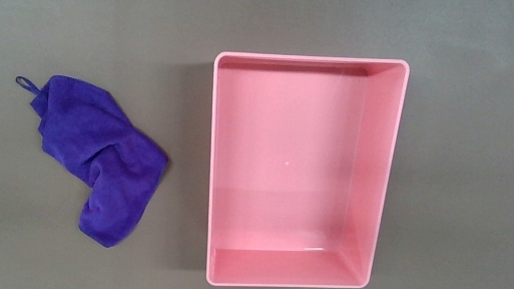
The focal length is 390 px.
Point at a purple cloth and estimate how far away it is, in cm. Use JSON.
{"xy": [86, 132], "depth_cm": 57.2}
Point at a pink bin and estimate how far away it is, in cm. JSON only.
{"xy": [305, 125], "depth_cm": 59.1}
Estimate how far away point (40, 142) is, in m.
0.60
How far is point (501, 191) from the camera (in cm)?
63.6
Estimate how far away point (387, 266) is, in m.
0.68
